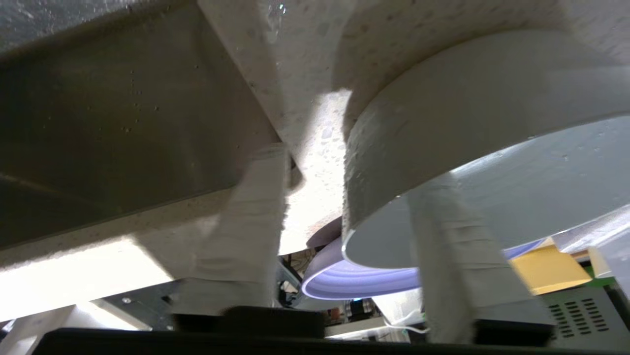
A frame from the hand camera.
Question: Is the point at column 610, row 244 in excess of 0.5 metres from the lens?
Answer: No

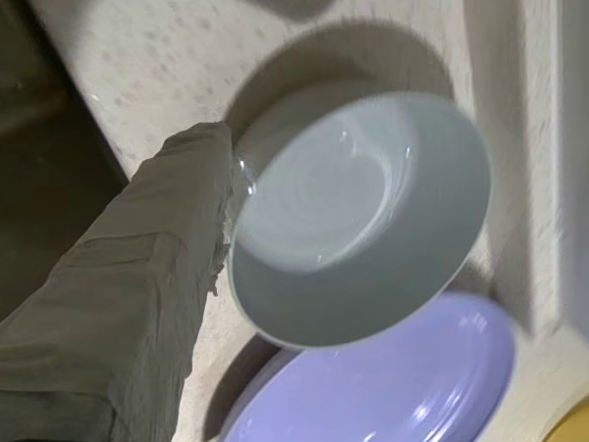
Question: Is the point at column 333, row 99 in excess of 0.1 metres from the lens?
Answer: Yes

